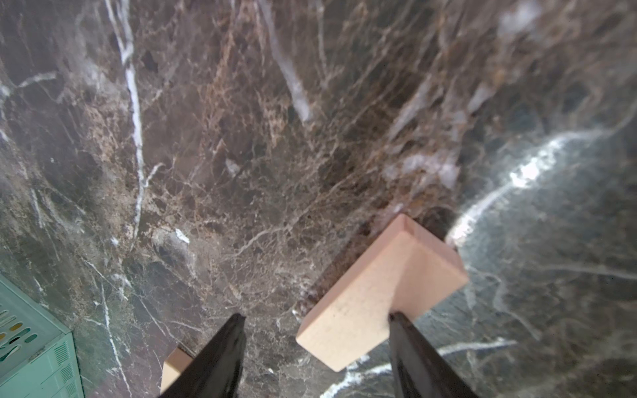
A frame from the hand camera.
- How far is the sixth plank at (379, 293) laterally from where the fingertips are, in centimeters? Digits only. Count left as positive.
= -2.5
